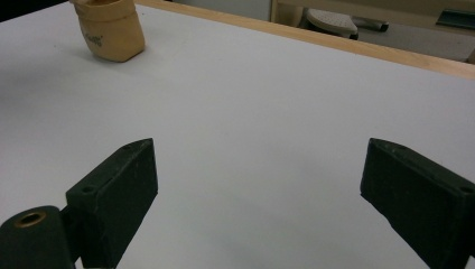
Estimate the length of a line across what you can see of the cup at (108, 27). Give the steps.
Physical size ≈ 7.6 cm
Endpoints: (83, 35), (138, 19)
Size in pixels = √((138 - 83)² + (35 - 19)²) = 57 px
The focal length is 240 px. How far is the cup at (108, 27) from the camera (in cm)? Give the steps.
Distance from the camera = focal length × physical size / size in pixels = 240 × 7.6 / 57 = 32.0 cm
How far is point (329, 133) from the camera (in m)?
0.244
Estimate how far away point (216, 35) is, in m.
0.408
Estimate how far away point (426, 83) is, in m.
0.304
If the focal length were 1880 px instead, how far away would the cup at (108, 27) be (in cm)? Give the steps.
Distance from the camera = focal length × physical size / size in pixels = 1880 × 7.6 / 57 = 250.7 cm
